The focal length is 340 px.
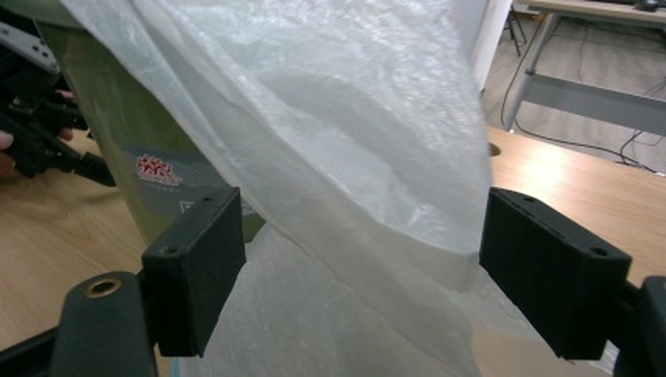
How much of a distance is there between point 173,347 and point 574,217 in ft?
1.40

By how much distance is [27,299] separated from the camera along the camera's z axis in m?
0.24

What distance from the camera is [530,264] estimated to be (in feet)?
0.26

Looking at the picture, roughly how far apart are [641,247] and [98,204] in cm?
54.0

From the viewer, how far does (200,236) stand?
70 millimetres

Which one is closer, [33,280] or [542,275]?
[542,275]

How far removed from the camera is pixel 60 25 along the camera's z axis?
0.14 meters

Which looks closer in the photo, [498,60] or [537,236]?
[537,236]

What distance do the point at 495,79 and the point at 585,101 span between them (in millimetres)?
1279

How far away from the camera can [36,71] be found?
0.953 ft

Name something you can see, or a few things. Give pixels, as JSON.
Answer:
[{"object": "bag", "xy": [346, 142]}]

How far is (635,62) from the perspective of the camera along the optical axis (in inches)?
132.47

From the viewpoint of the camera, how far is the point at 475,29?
1624mm

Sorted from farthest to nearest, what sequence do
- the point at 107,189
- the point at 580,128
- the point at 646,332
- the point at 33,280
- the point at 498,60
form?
the point at 498,60
the point at 580,128
the point at 107,189
the point at 33,280
the point at 646,332

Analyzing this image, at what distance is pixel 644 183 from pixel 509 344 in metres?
0.37

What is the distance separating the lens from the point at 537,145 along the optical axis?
1.680ft

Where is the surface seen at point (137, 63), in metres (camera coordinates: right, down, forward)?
(-0.059, -0.038, 0.103)

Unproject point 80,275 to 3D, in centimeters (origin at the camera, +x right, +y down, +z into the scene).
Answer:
(-19.6, 6.8, 26.4)
